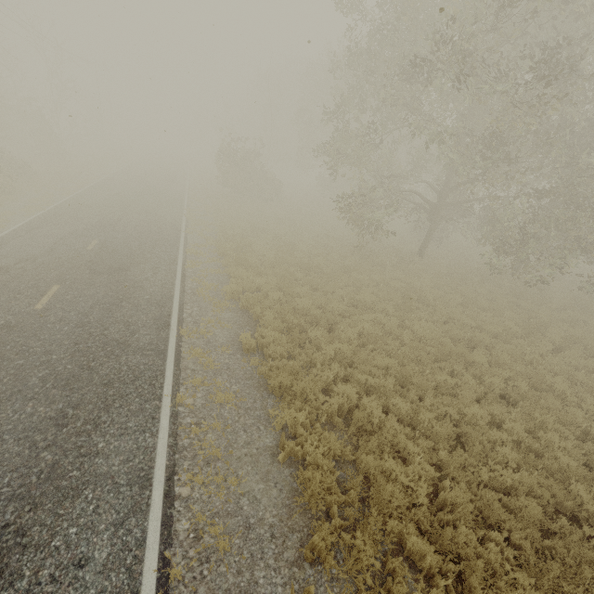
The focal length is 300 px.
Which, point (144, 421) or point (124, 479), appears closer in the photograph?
point (124, 479)

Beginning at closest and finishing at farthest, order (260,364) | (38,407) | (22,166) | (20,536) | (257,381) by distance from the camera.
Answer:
(20,536) → (38,407) → (257,381) → (260,364) → (22,166)

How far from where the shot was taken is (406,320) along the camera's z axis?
11.8 m

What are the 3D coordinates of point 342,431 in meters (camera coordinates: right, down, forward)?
(1.03, 3.06, 6.77)

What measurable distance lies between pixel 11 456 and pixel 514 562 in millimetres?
8450

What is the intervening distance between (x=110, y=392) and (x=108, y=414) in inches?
24.1

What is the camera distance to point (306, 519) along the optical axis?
5.01m

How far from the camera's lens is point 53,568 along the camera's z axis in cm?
383

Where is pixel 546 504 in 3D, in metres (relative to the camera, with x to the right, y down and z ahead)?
(5.03, 4.19, 6.00)

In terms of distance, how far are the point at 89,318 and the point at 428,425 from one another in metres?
9.31

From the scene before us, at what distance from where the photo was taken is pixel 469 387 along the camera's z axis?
862 centimetres

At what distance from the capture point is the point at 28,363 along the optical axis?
6656 millimetres

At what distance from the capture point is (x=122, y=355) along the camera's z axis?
24.3ft

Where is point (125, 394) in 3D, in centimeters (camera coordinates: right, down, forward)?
(-369, 211, 640)

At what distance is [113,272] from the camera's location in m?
11.1

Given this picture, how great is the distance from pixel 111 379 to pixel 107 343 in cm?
138

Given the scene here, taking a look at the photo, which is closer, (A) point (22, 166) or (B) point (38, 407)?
(B) point (38, 407)

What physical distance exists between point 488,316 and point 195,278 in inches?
502

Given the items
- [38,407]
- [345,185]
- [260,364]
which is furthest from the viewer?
[345,185]

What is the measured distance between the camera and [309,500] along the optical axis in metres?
5.26

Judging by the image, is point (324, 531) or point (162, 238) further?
point (162, 238)
